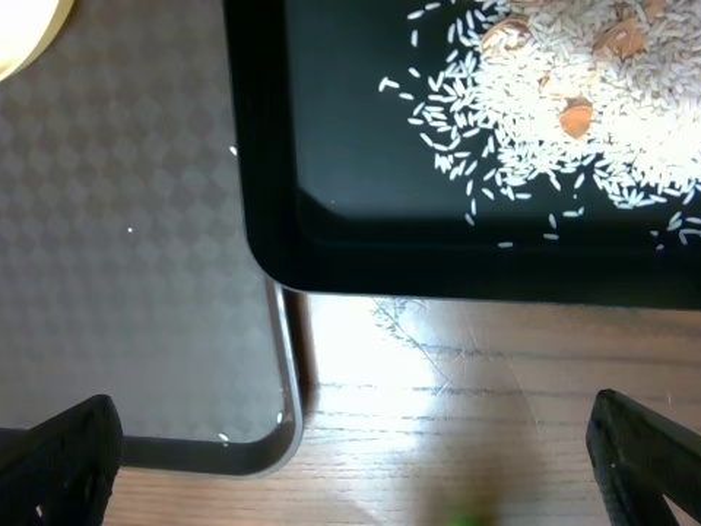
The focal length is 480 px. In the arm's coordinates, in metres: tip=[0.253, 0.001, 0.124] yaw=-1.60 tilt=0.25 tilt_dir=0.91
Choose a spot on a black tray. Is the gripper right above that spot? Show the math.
Black tray: pixel (357, 227)
Going straight down, the gripper lands at: (402, 262)
Error right in the image ≈ -0.023 m
Error up in the image ≈ 0.012 m
Image right, in the arm's axes = (cos(yaw), sin(yaw)) = (cos(-1.60), sin(-1.60)) = (-0.029, -1.000)
Image up, in the arm's axes = (-sin(yaw), cos(yaw)) = (1.000, -0.029)
Move = error right × image right + error up × image up = -0.023 × (-0.029, -1.000) + 0.012 × (1.000, -0.029) = (0.013, 0.023) m
New position = tip + move = (0.253, 0.001) + (0.013, 0.023) = (0.266, 0.024) m
Length of the move = √(0.013² + 0.023²) = 0.026 m
Lined up (within 0.02 m)? 0.026 ≥ 0.02, so no
